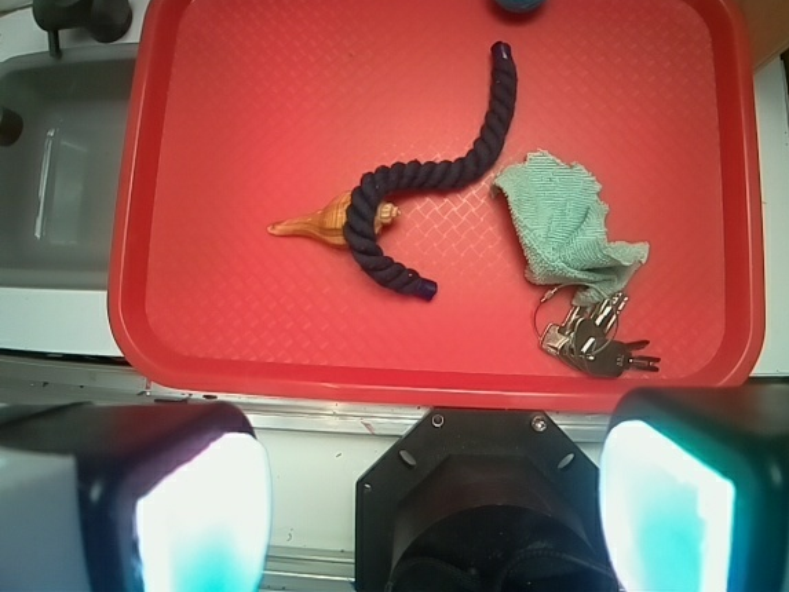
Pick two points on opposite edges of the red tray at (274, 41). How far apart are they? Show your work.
Physical size ≈ 41.3 cm
Opposite edges: (123, 164), (757, 188)
Size in the image = √((757 − 123)² + (188 − 164)²) = 634 px
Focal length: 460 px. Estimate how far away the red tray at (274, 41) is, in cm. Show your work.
Distance from the camera = focal length × physical size / size in the image = 460 × 41.3 / 634 = 30.0 cm
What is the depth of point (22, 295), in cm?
30.7
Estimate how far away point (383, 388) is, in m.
0.27
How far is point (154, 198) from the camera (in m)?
0.30
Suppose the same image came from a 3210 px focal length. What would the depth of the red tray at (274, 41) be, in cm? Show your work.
Distance from the camera = focal length × physical size / size in the image = 3210 × 41.3 / 634 = 209.1 cm
